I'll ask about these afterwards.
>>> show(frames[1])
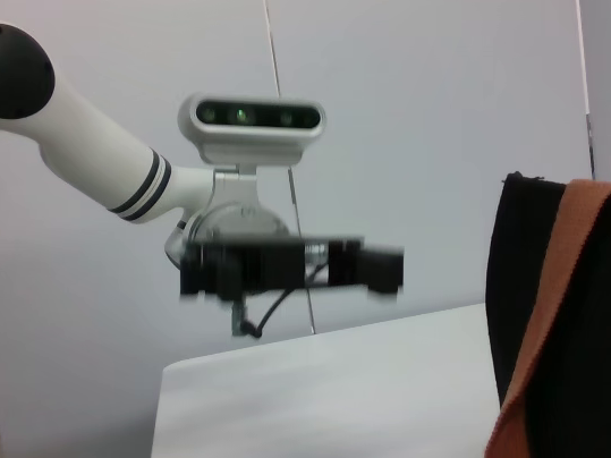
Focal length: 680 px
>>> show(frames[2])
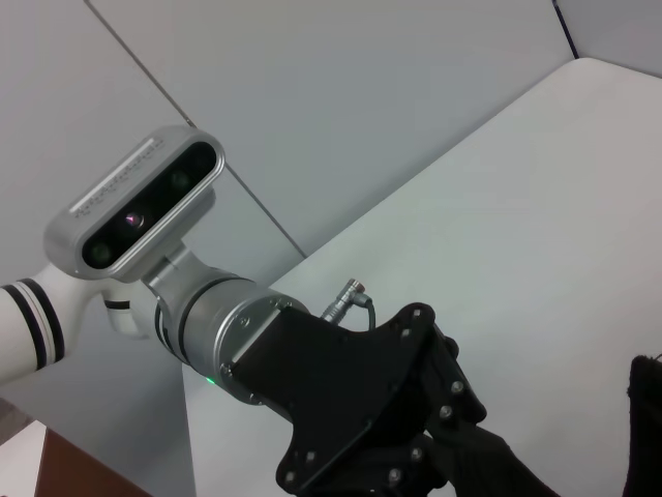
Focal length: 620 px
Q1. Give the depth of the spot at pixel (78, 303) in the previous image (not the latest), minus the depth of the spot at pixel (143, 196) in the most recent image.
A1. 22.5 inches

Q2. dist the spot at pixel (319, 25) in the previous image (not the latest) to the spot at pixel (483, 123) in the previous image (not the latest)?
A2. 9.3 inches

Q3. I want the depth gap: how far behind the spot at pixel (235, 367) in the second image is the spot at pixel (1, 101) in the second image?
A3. 9.4 inches

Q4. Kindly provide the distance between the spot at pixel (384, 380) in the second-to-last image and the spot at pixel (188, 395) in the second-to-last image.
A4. 7.9 inches

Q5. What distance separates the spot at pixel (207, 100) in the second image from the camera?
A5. 20.1 inches

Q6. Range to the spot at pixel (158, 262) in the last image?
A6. 9.1 inches

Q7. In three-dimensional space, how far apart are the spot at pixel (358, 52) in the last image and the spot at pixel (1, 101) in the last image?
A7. 11.0 inches

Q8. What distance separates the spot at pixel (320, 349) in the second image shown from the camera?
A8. 7.8 inches

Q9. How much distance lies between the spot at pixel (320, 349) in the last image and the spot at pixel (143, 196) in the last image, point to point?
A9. 2.9 inches

